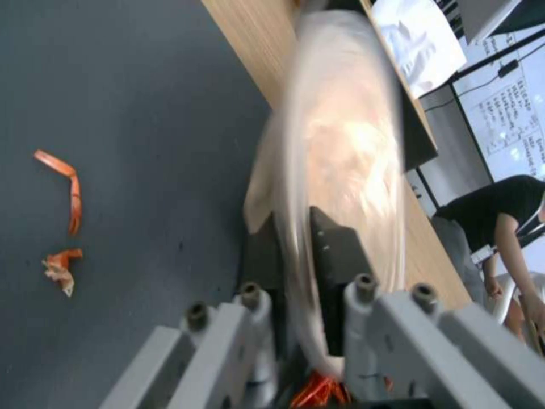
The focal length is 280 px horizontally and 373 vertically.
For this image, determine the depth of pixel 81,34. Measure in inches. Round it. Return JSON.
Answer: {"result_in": 6}
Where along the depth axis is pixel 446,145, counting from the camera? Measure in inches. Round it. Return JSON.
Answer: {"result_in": 98}
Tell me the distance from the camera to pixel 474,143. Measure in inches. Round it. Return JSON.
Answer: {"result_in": 93}
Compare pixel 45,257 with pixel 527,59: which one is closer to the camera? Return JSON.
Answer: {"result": "pixel 45,257"}
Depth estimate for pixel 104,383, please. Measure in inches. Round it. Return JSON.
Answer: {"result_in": 4}
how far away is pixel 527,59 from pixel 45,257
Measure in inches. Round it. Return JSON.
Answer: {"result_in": 103}
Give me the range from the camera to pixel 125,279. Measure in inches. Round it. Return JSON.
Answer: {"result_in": 5}
